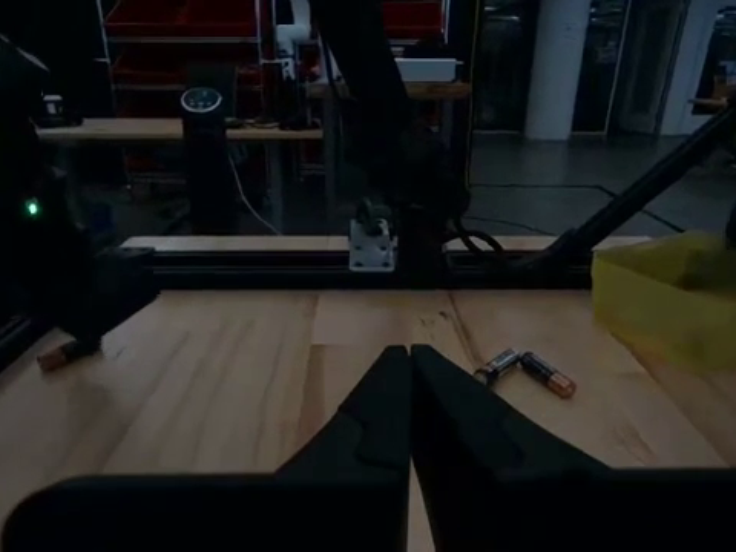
Estimate how far from the lens pixel (546,135) is. In cm, please. Reply in plain English. Answer: 517 centimetres.
Determine whether pixel (652,45) is positioned farther from the camera than pixel (151,327). Answer: Yes
is pixel (611,23) nearer to camera compared to pixel (146,126) Answer: No
